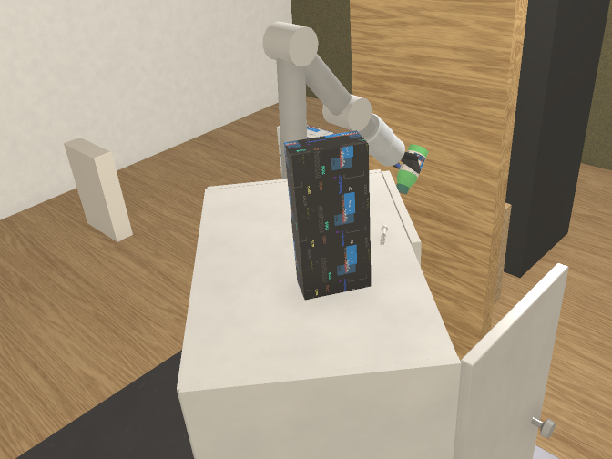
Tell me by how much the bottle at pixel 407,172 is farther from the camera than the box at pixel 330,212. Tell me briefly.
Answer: The bottle at pixel 407,172 sits 0.65 meters further back.
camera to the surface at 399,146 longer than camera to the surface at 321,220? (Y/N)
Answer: Y
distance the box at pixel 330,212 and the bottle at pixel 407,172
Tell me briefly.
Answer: Roughly 0.69 meters in a straight line.
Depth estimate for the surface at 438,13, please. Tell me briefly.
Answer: Somewhere near 1.79 meters.
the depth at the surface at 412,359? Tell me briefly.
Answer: I'd estimate 0.64 meters.
